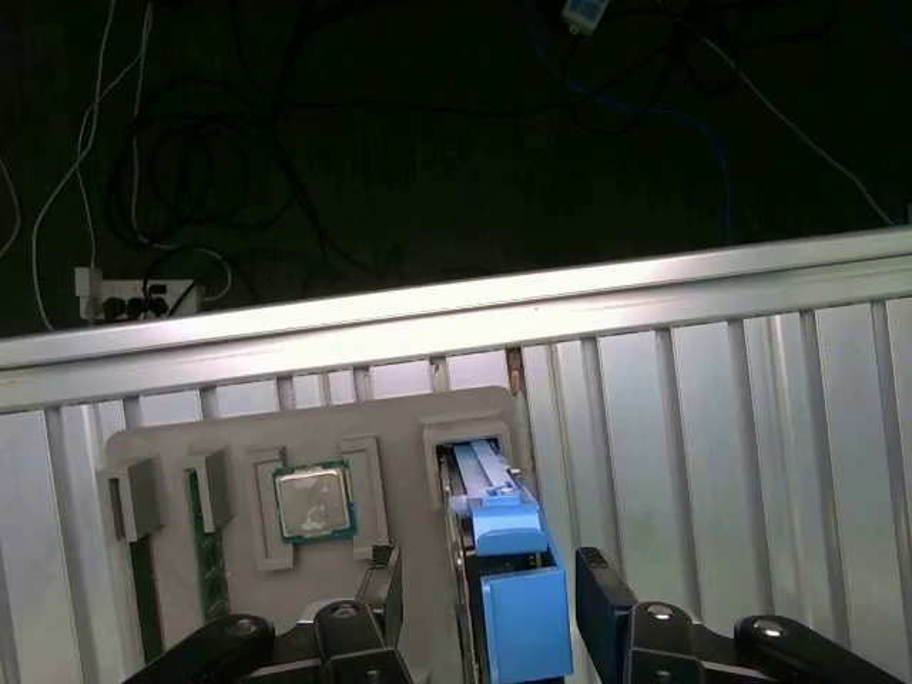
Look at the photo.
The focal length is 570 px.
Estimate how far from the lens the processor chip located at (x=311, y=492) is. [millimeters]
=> 271
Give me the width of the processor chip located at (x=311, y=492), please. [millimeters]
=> 35
